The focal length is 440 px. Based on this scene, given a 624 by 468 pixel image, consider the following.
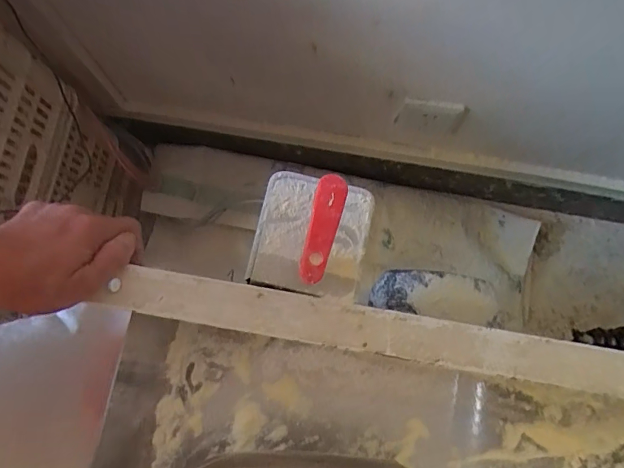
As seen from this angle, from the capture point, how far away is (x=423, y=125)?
0.720 meters

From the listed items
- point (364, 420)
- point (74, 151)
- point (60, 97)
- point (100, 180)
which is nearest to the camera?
point (364, 420)

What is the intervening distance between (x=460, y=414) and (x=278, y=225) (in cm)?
22.7

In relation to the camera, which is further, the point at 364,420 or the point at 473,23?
the point at 473,23

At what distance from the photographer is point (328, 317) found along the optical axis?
338 mm

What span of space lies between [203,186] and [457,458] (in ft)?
2.256

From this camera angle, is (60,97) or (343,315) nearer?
(343,315)

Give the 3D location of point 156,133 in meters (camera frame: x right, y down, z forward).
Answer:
(-0.315, -0.204, 0.894)

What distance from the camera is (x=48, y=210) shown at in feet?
1.080

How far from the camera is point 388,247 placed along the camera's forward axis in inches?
36.58

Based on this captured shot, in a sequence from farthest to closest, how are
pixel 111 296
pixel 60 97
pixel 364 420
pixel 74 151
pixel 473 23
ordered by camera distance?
pixel 74 151, pixel 60 97, pixel 473 23, pixel 364 420, pixel 111 296

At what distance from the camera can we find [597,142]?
29.24 inches

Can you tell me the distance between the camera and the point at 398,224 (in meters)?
0.921

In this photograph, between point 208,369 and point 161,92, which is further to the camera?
point 161,92

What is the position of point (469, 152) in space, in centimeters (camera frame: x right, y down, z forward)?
(28.4, -14.6, 79.4)

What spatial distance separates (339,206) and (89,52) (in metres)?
0.556

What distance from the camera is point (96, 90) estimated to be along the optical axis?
740 millimetres

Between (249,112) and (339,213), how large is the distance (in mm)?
493

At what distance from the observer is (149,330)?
1.224 ft

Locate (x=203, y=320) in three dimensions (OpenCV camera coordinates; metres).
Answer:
(-0.082, 0.065, 0.336)

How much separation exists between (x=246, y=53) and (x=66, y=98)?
0.284 metres

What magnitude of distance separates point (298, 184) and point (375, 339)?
0.137 meters

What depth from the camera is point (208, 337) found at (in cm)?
38.8
